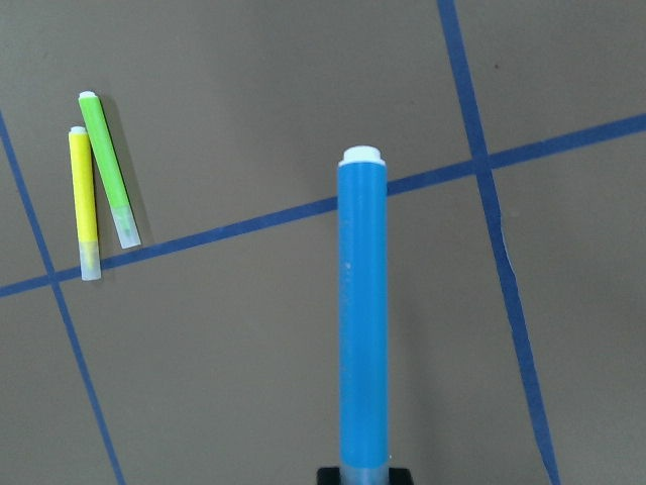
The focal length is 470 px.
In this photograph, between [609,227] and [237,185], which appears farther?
[237,185]

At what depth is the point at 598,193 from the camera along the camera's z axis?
283 mm

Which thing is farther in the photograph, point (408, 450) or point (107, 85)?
point (107, 85)

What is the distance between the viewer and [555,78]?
0.280 meters

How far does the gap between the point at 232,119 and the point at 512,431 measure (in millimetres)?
304

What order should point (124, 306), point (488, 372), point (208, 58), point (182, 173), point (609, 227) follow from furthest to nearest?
point (124, 306)
point (182, 173)
point (208, 58)
point (488, 372)
point (609, 227)

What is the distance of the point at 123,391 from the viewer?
43.8 centimetres

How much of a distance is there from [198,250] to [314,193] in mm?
113

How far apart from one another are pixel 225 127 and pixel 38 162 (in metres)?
0.196

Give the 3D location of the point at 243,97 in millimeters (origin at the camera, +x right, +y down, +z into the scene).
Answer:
(-59, -107, 348)

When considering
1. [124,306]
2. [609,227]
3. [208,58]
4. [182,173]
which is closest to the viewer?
[609,227]

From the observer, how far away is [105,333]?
433 mm

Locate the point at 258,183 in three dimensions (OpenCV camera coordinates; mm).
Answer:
(-49, -44, 356)

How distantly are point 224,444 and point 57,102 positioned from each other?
1.092ft

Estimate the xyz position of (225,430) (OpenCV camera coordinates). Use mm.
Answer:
(-85, 166, 407)

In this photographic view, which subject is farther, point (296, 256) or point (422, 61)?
point (296, 256)

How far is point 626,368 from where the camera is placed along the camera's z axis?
0.295 m

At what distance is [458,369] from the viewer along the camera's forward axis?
33.0 cm

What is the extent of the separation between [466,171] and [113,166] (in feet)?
0.922

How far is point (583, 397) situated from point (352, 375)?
0.797ft

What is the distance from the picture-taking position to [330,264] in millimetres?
348

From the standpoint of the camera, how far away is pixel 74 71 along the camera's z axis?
1.289 ft

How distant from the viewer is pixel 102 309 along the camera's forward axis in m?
0.429
